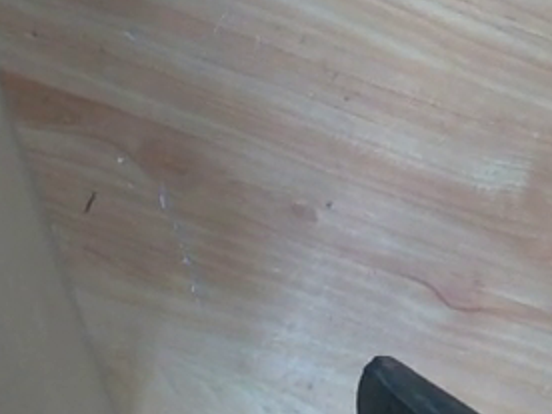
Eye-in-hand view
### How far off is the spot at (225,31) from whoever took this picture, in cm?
The spot at (225,31) sits about 28.6 cm away.

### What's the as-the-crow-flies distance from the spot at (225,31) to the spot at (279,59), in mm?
Looks like 20 mm.

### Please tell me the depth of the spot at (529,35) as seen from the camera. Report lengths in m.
0.297 m from the camera.

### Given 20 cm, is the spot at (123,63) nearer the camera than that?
no

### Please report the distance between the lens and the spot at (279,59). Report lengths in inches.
Estimated at 11.3 in.

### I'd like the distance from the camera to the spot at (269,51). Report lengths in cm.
About 28.8 cm from the camera.

